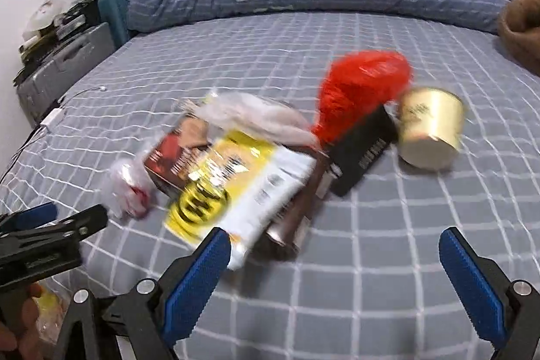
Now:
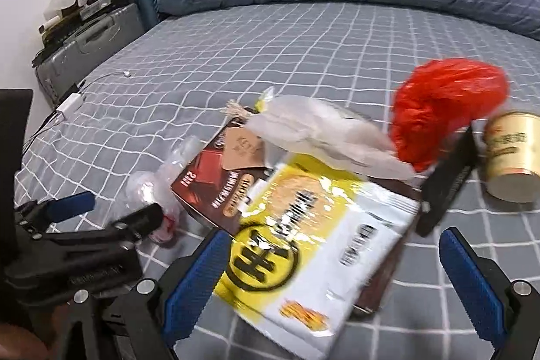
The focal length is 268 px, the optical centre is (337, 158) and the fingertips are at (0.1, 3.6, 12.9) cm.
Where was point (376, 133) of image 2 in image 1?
[294, 114]
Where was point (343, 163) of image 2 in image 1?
[262, 135]
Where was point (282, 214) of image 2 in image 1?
[218, 173]
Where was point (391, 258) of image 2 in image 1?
[298, 202]
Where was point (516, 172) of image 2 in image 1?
[420, 139]
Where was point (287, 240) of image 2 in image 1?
[221, 190]
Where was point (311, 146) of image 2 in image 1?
[239, 124]
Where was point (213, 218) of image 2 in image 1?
[173, 181]
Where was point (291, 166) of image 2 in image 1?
[225, 139]
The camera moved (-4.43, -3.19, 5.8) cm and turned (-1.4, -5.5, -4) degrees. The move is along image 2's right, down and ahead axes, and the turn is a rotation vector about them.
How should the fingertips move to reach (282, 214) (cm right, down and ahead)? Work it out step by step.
Match in image 1: (218, 173)
Lens distortion: small
Without the rotation = (218, 173) rotated by (1.4, 5.5, 4) degrees = (247, 159)
Disparity in y = 159 - 214 = -55 px
Pixels from centre = 159 - 158 = 1 px
Depth = (focal length * move down - pixels from centre * move ahead) / disparity = (268 * (-3.19) - 1 * 5.8) / (-55) = (-854.92 - 5.8) / (-55) = -860.72 / (-55) = 15.6 cm
Right of the camera = (x - centre x) * depth / focal length = (282 - 337) * 15.6 / 268 = -3.2 cm
Down from the camera = (y - centre y) * depth / focal length = (214 - 158) * 15.6 / 268 = 3.3 cm
From the fingertips = (right, down, depth) - fingertips = (-3.2, 3.3, 15.6) - (0.1, 3.6, 12.9) = (-3.3, -0.3, 2.7) cm
Is that point where the fingertips would close? no
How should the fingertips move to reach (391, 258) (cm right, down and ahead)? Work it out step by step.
Match in image 1: (298, 202)
Lens distortion: small
Without the rotation = (298, 202) rotated by (1.4, 5.5, 4) degrees = (321, 193)
Disparity in x = 321 - 391 = -70 px
Pixels from centre = 321 - 337 = -16 px
Depth = (focal length * move right - pixels from centre * move ahead) / disparity = (268 * (-4.43) - (-16) * 5.8) / (-70) = (-1187.24 - (-92.8)) / (-70) = -1094.44 / (-70) = 15.6 cm
Right of the camera: about 3.4 cm
Down from the camera: about 6.2 cm
From the fingertips = (right, down, depth) - fingertips = (3.4, 6.2, 15.6) - (0.1, 3.6, 12.9) = (3.3, 2.6, 2.7) cm
Is that point where the fingertips would close? no
